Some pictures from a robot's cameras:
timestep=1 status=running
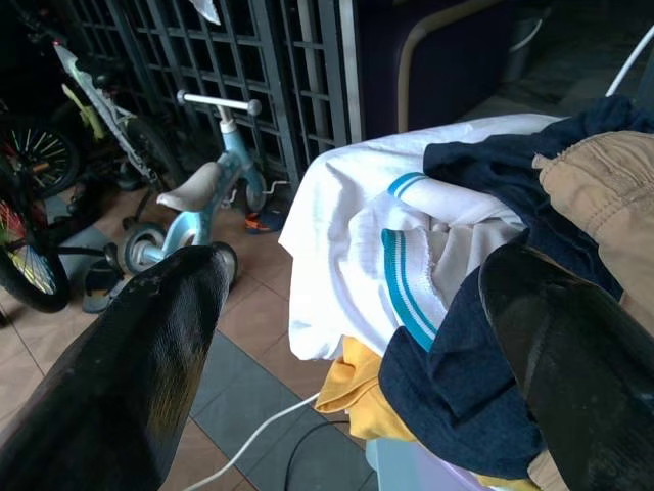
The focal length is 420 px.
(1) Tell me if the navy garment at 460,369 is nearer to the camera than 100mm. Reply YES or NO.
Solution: NO.
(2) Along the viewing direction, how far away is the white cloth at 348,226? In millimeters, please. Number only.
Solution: 373
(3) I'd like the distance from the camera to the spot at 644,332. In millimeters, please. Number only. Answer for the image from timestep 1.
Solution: 63
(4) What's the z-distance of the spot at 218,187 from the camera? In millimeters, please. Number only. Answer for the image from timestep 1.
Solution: 1163
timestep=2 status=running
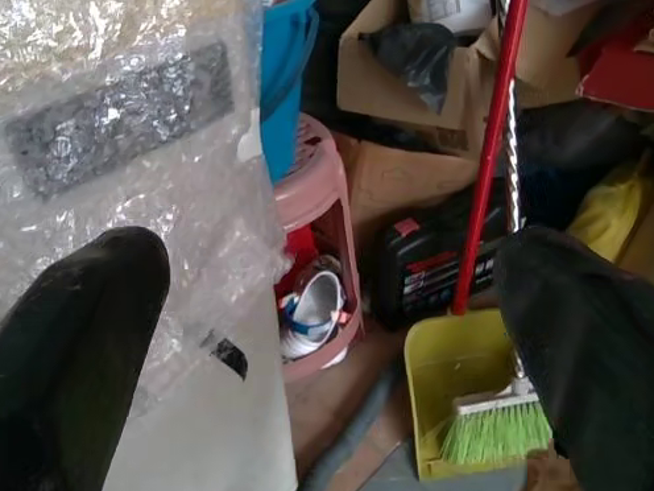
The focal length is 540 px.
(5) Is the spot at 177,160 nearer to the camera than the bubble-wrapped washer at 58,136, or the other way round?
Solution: bubble-wrapped washer at 58,136
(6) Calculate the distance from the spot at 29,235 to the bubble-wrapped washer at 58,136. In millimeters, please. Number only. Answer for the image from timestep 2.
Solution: 58
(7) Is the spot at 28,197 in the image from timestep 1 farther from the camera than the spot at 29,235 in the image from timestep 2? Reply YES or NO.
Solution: YES.
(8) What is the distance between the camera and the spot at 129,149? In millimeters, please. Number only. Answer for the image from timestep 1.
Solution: 1364
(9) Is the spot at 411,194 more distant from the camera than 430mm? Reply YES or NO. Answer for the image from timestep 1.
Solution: NO.
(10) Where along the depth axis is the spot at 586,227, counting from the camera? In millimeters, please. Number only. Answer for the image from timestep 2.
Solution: 976
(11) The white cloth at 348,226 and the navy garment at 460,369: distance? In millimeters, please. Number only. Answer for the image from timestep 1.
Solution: 185
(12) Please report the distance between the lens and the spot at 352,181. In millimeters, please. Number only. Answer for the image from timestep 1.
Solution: 419
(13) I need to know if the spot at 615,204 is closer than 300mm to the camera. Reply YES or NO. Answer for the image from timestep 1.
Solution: YES.
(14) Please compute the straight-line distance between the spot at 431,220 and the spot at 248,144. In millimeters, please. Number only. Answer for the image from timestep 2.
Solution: 661
